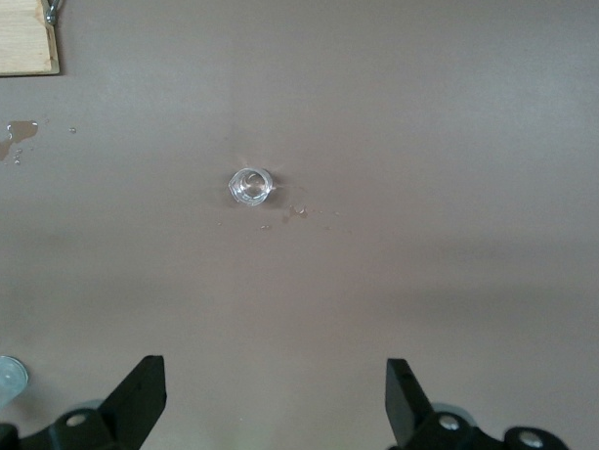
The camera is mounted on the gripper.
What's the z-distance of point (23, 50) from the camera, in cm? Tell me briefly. In this image, the depth of point (23, 50) is roughly 51 centimeters.
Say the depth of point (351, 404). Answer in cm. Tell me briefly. Looking through the camera, point (351, 404) is about 61 centimeters away.
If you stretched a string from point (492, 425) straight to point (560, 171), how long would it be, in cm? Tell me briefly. In the real scene, point (492, 425) and point (560, 171) are separated by 41 centimeters, point to point.
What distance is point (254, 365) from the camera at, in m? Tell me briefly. From where the picture was taken, point (254, 365) is about 0.60 meters away.
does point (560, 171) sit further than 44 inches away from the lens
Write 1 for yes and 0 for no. 0
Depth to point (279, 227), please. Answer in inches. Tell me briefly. Point (279, 227) lies at roughly 22 inches from the camera.
